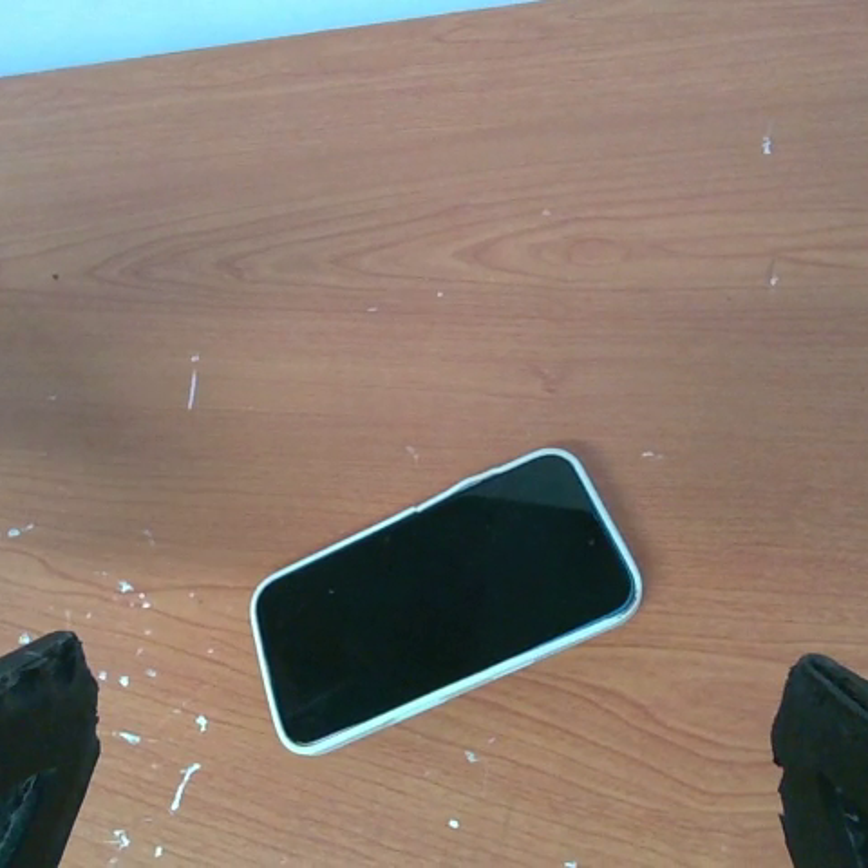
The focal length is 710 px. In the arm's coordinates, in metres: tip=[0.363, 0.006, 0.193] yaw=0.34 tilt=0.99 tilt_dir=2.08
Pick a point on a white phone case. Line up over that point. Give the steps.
White phone case: pixel (424, 704)
Going straight down, the gripper lands at: (570, 750)
Error right in the image ≈ -0.052 m
Error up in the image ≈ 0.016 m
Image right, in the arm's axes = (cos(yaw), sin(yaw)) = (cos(0.34), sin(0.34)) = (0.943, 0.333)
Image up, in the arm's axes = (-sin(yaw), cos(yaw)) = (-0.333, 0.943)
Move = error right × image right + error up × image up = -0.052 × (0.943, 0.333) + 0.016 × (-0.333, 0.943) = (-0.054, -0.002) m
Goal = tip + move = (0.363, 0.006) + (-0.054, -0.002) = (0.309, 0.004) m
Distance to move = √((-0.054)² + (-0.002)²) = 0.054 m
Lined up before the move (within 0.02 m)? 0.054 ≥ 0.02, so no
